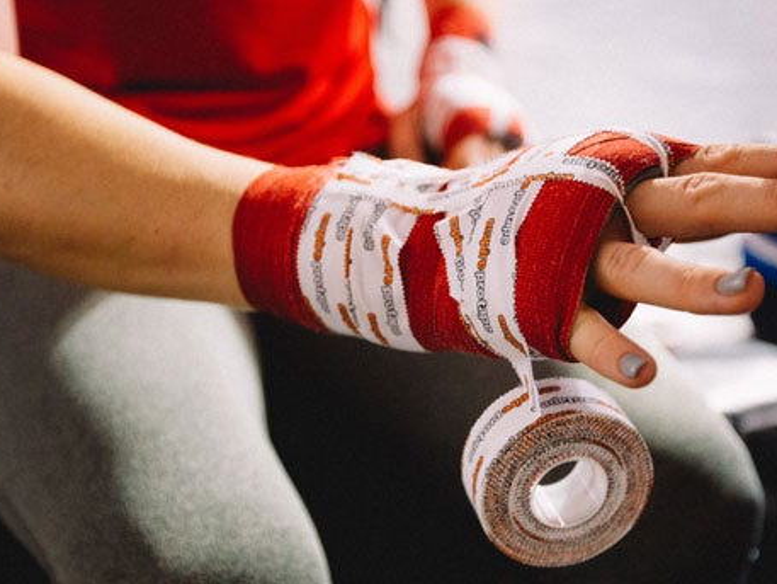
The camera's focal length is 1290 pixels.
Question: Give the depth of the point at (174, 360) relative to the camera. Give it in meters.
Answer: 0.582 m.

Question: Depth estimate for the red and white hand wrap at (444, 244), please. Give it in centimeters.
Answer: 44.7 cm.

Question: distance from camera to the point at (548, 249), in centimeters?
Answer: 41.2 cm.

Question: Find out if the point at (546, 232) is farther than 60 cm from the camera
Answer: No.

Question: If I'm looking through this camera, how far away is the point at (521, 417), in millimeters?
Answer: 437 mm.

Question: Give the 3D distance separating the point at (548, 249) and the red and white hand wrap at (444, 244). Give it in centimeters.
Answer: 4.8 cm.

